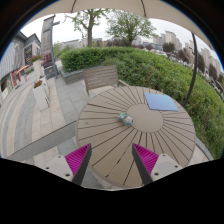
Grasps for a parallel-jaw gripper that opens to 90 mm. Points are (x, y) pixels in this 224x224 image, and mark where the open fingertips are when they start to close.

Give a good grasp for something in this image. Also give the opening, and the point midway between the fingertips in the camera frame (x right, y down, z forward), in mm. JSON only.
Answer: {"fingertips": [[120, 124], [133, 118]], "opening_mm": 87, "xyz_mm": [84, 53, 471]}

